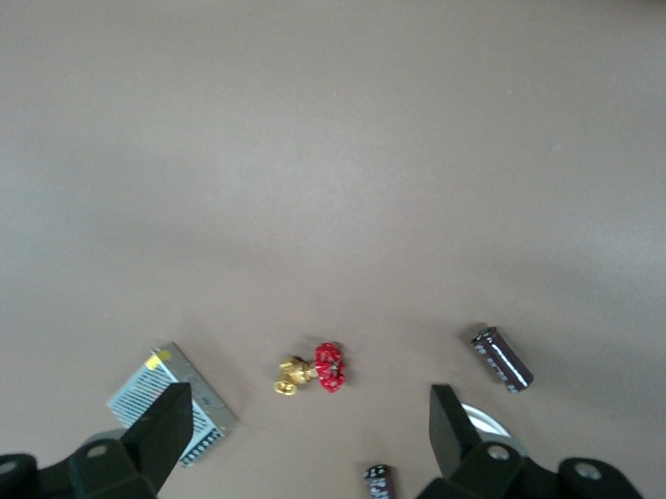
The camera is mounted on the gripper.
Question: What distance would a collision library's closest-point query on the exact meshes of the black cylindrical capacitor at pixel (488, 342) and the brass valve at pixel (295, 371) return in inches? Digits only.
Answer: 6

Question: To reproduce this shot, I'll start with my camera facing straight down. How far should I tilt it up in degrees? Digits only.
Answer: 14

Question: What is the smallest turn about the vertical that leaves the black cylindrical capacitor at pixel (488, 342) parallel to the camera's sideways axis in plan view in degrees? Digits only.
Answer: 50

